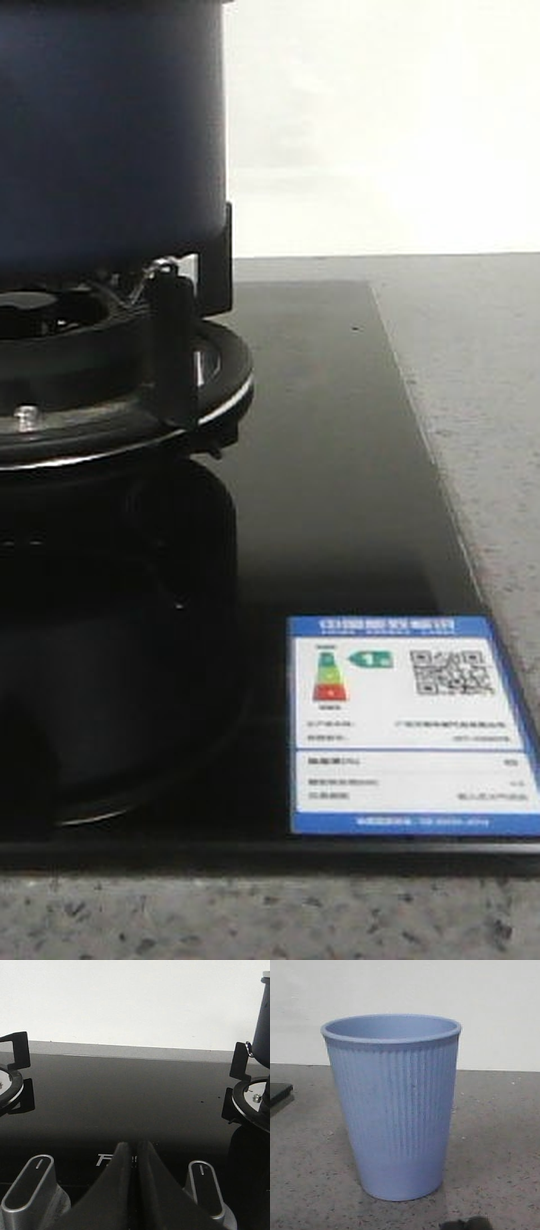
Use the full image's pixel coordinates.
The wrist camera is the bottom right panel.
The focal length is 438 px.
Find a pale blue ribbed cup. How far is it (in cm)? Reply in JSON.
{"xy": [395, 1101], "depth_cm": 24.3}
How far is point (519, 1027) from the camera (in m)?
0.541
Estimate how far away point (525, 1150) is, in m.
0.352
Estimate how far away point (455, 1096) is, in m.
0.466
